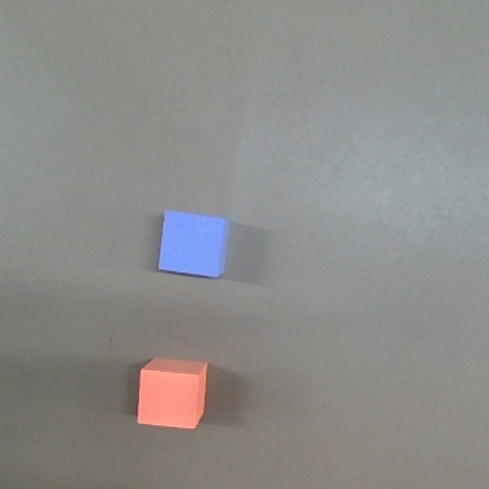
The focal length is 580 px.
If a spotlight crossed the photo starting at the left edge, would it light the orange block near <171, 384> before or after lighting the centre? before
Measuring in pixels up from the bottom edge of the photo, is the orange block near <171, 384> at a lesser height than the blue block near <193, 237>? yes
